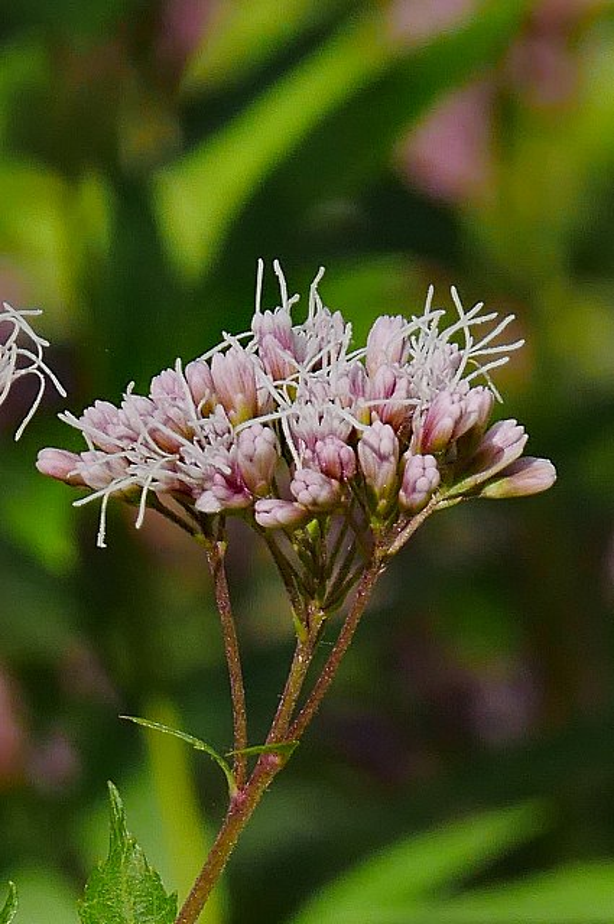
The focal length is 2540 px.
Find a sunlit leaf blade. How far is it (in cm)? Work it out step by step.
Pixel: (260, 142)
Edge pixels: (165, 240), (379, 18)
Span in the image = sqrt((379 - 165)**2 + (240 - 18)**2) = 308 px
Real span ~ 4.7 cm
Depth = focal length * real span / span in the image = 2540 * 4.7 / 308 = 38.8 cm
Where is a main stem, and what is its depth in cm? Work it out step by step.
Pixel: (279, 737)
Edge pixels: (184, 921), (377, 552)
Span in the image = sqrt((377 - 184)**2 + (921 - 552)**2) = 416 px
Real span ~ 4.0 cm
Depth = focal length * real span / span in the image = 2540 * 4.0 / 416 = 24.4 cm
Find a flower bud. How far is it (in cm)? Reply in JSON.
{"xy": [379, 459], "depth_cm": 25.9}
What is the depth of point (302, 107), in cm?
38.1
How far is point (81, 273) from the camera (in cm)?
38.2
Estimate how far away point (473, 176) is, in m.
0.508
